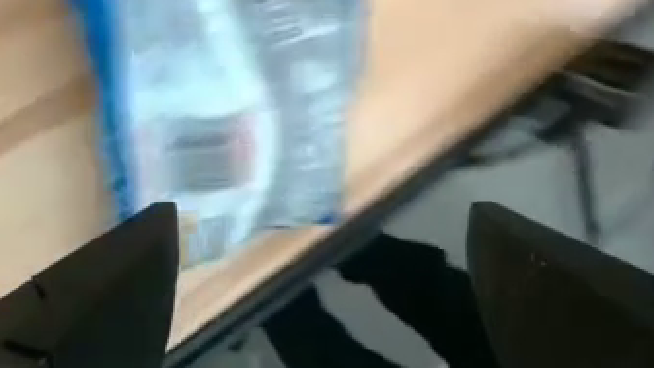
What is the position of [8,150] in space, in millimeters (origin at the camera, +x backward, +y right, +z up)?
(-240, -127, 13)

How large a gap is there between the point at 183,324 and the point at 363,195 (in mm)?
128

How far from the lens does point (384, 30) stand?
0.342m

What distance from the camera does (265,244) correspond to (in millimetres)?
344

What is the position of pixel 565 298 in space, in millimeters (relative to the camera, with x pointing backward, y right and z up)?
(-81, 29, -14)

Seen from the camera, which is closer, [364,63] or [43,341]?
[43,341]

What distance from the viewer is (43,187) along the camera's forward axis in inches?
10.11

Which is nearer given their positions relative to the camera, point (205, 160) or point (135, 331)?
point (135, 331)

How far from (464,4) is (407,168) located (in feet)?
0.343

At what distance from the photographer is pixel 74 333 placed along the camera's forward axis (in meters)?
0.063

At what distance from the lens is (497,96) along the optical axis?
1.410 ft

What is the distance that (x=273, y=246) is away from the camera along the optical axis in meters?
0.348

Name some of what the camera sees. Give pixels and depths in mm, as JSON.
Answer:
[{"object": "loose blue-and-yellow noodle packet", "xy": [218, 86], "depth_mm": 244}]

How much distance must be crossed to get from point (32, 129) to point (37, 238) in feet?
0.169

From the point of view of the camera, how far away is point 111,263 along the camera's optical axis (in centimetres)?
7.9

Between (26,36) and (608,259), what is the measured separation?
21.5 centimetres

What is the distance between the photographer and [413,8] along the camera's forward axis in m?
0.349

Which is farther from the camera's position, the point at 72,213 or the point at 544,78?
the point at 544,78
